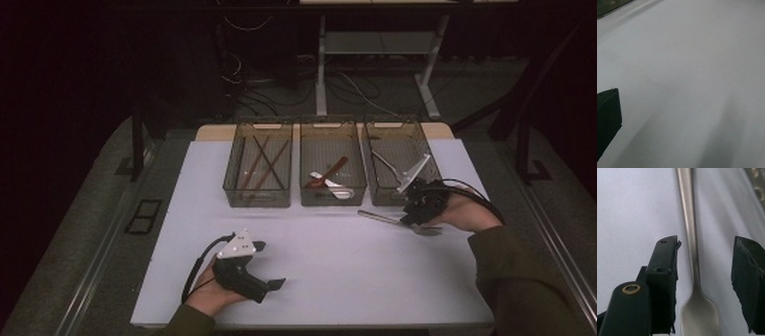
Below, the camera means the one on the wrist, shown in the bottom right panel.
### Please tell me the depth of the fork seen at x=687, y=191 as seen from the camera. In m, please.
around 0.130 metres

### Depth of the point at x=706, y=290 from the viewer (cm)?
around 13.8 centimetres

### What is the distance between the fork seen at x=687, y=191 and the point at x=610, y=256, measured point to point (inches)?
around 2.4 inches

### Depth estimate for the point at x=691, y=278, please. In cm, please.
around 13.6 centimetres

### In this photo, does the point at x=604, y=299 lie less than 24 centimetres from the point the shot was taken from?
yes

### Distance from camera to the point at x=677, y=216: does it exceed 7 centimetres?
yes

